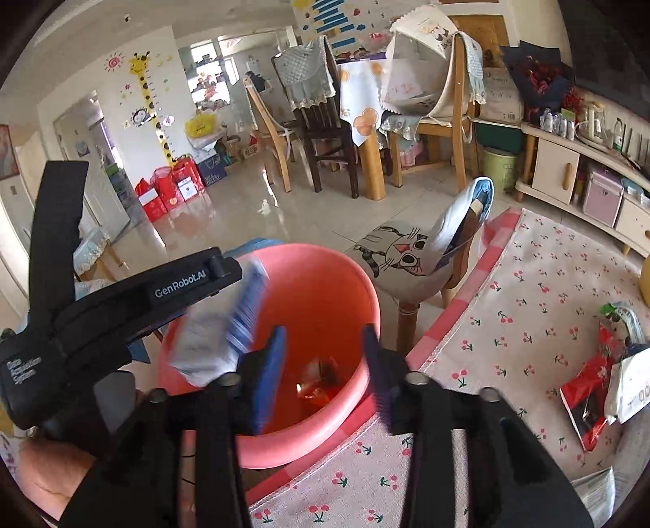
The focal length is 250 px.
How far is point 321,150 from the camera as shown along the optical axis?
1560mm

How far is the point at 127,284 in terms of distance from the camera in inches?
2.74

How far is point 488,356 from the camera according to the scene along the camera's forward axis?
6.90 inches

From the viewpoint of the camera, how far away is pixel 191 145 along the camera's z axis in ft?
8.029

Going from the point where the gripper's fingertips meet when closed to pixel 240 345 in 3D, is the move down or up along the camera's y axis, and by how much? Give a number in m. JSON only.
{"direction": "down", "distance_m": 0.020}

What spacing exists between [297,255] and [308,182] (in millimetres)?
1635

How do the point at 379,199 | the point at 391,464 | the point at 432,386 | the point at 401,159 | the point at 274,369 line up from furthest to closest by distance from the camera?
the point at 401,159
the point at 379,199
the point at 391,464
the point at 274,369
the point at 432,386

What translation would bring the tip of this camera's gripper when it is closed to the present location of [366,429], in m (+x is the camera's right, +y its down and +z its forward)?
(0.029, 0.085, 0.030)

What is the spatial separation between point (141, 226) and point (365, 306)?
3.199m

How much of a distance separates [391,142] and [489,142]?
1.916ft

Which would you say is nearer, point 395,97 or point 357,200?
point 395,97

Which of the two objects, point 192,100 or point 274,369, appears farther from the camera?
point 192,100

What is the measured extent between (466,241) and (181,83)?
11.099ft

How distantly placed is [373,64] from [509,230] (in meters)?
1.054

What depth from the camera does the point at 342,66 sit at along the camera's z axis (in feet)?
2.853

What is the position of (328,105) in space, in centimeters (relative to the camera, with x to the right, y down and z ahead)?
(0.9, -80.7, 104.7)

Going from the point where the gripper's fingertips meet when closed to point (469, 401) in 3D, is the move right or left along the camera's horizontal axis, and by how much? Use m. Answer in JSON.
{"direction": "right", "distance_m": 0.049}

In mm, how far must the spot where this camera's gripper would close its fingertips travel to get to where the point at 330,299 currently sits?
140

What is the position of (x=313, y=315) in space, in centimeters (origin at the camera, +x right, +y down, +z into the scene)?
(-1.6, 5.5, 29.5)

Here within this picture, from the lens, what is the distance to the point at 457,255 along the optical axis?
43.3cm

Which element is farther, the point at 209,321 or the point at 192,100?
the point at 192,100

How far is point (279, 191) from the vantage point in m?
1.824

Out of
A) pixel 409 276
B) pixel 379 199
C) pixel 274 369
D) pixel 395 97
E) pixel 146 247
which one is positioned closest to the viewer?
pixel 274 369

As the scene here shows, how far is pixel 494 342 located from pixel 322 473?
181mm

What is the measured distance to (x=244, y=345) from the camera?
175 mm

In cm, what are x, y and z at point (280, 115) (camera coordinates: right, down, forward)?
(-32.0, -105.9, 147.6)

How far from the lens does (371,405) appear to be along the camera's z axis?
174 millimetres
